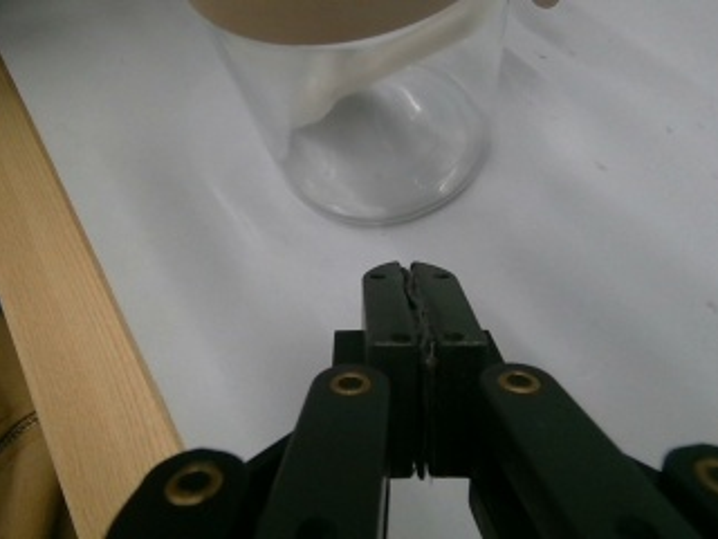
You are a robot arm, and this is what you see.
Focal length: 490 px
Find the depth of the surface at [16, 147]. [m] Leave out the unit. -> 0.213
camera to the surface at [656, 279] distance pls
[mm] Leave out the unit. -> 144
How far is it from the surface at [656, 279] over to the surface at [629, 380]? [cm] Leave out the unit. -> 3.3
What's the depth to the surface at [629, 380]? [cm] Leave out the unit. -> 13.4
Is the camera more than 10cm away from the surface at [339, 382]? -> No.
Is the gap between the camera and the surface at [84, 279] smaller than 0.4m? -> Yes.
